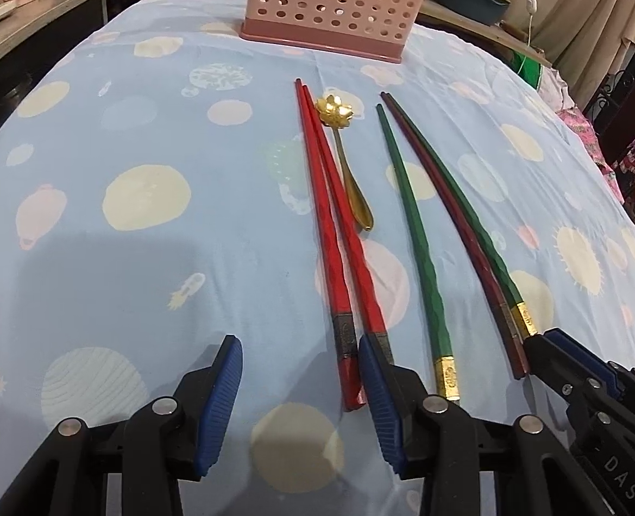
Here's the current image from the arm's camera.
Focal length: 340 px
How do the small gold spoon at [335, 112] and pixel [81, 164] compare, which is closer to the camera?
Pixel [81, 164]

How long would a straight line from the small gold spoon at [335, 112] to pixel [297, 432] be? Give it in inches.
7.6 inches

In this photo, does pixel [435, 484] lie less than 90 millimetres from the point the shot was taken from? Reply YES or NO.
YES

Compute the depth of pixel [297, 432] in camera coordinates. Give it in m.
0.111 metres

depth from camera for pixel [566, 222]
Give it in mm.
225 millimetres

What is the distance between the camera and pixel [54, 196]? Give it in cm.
14.0 centimetres

